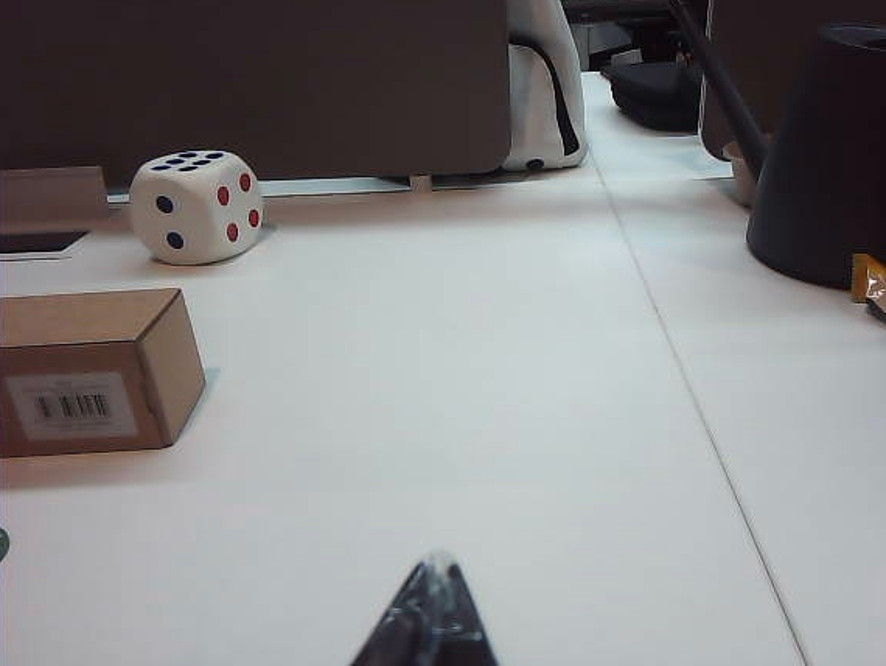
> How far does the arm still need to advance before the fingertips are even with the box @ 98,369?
Moving straight along its axis, the tool tip reaches the level of the box @ 98,369 after 22.4 cm.
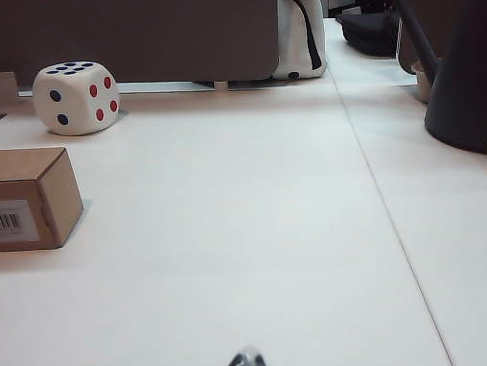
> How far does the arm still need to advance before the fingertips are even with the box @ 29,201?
Moving straight along its axis, the tool tip reaches the level of the box @ 29,201 after 22.8 cm.
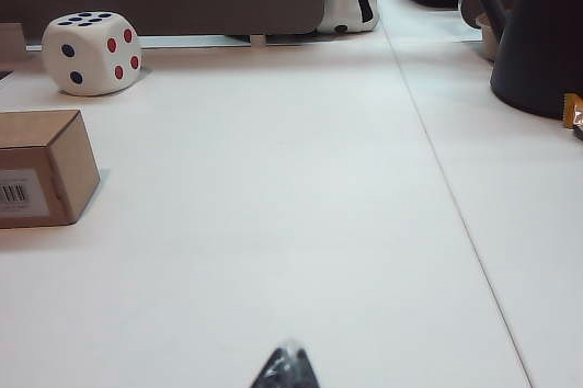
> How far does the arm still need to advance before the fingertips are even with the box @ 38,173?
Moving straight along its axis, the tool tip reaches the level of the box @ 38,173 after 22.9 cm.
